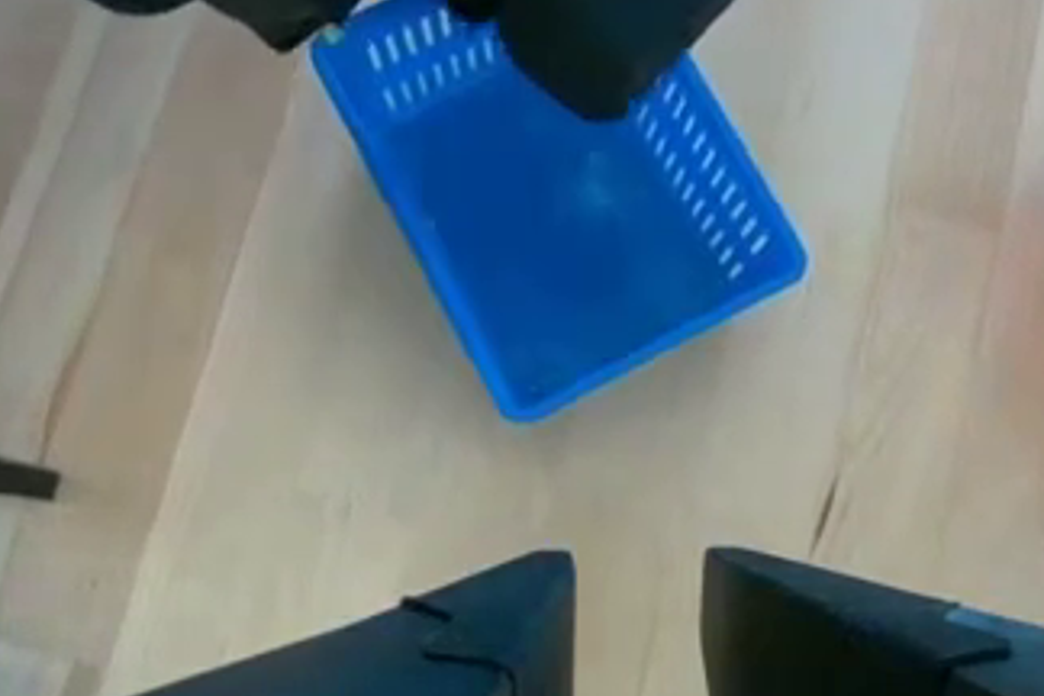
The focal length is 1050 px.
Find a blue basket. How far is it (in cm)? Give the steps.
Position in the image: (600, 233)
Edges: (409, 237), (702, 80)
Apparent size = sqrt((702 - 409)**2 + (237 - 80)**2) = 332 px
Actual size ~ 12.0 cm
Distance from the camera = focal length * actual size / apparent size = 1050 * 12.0 / 332 = 38.0 cm
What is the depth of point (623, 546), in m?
0.392
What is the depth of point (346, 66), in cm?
37.1
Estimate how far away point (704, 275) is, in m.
0.413
